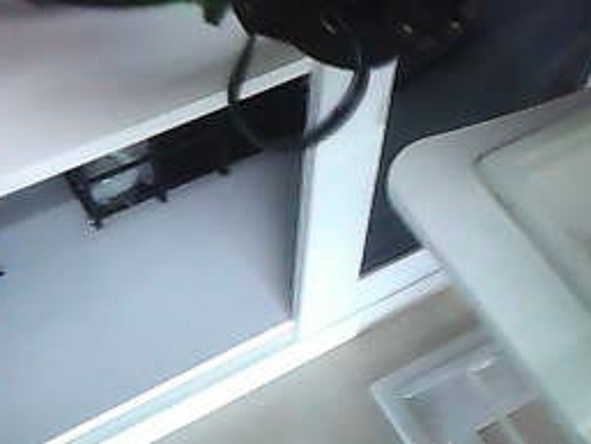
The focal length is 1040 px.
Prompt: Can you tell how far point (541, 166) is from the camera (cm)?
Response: about 86.8 centimeters

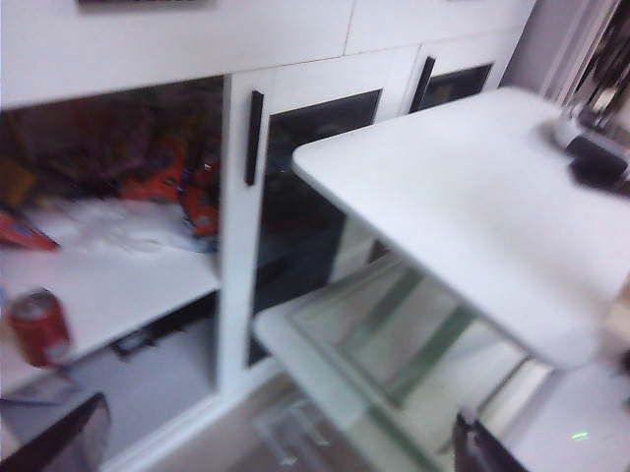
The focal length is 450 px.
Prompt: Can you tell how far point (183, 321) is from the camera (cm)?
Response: about 122.2 centimeters

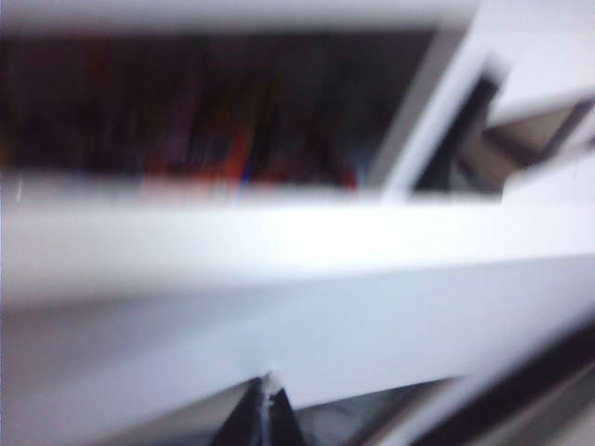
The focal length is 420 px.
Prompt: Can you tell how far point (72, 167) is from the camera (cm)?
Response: about 54.5 centimeters

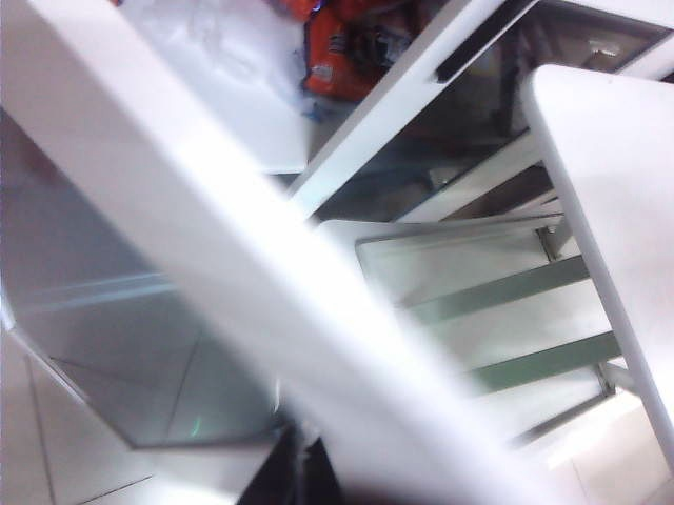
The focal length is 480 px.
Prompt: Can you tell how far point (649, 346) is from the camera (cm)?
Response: about 37.7 centimeters

